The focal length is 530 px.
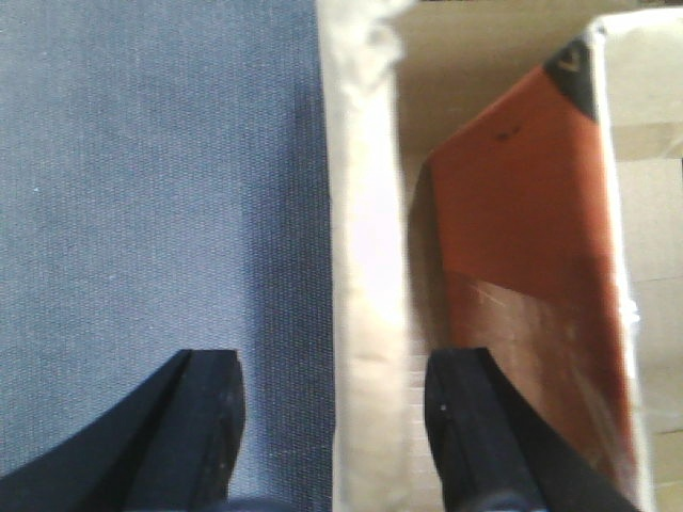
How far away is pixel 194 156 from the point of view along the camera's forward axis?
25.5 centimetres

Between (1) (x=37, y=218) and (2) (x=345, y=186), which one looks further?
(1) (x=37, y=218)

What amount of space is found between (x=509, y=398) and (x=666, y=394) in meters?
0.200

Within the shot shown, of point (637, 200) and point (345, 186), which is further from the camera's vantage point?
point (637, 200)

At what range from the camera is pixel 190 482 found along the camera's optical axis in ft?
0.240

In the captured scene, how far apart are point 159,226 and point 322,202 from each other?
8.0 centimetres

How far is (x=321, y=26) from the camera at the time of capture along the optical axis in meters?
0.098

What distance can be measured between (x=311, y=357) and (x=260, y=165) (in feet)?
0.310

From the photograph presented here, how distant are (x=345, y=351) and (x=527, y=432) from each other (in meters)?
0.031

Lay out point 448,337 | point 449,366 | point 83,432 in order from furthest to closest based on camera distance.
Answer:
point 448,337, point 449,366, point 83,432

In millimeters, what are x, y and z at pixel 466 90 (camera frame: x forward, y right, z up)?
(250, 64, 67)

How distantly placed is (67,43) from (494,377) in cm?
25.5

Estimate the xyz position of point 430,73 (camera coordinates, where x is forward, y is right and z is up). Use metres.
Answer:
(0.245, 0.046, 0.074)

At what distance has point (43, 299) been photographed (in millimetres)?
255

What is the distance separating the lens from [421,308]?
0.246 meters

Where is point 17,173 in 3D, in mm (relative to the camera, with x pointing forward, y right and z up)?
(257, -152, 29)

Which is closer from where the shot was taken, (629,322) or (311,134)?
(629,322)

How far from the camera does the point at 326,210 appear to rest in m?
0.251

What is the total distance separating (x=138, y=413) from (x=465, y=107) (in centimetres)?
21.0

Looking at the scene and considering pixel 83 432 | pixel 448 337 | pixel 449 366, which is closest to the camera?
pixel 83 432

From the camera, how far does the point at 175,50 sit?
0.257m

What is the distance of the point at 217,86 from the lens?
255mm

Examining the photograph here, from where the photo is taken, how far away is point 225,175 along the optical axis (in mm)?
254
